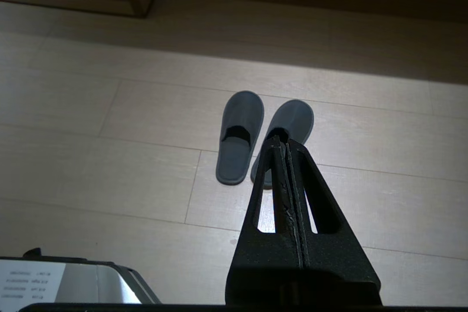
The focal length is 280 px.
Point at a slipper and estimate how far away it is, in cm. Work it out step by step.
Location: (244, 111)
Endpoints: (220, 134), (255, 141)
Size in pixels = sqrt((255 - 220)**2 + (141 - 134)**2) = 36 px
True size ~ 9.7 cm
Distance from the camera = focal length * true size / size in pixels = 280 * 9.7 / 36 = 75.4 cm
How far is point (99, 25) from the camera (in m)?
0.91
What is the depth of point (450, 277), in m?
0.64
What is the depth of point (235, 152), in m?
0.74
